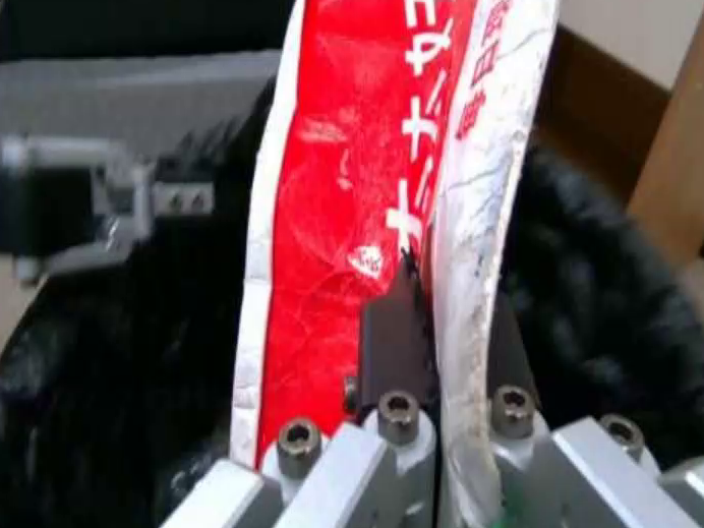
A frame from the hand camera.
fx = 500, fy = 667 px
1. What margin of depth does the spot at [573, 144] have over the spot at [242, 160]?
71.2 centimetres.
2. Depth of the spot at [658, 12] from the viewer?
61.3 centimetres.
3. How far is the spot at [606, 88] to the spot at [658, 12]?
41.8 centimetres.
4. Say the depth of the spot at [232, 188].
26.1 centimetres.
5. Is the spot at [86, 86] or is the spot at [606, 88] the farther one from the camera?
The spot at [606, 88].
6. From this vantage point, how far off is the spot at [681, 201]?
74.9 centimetres.
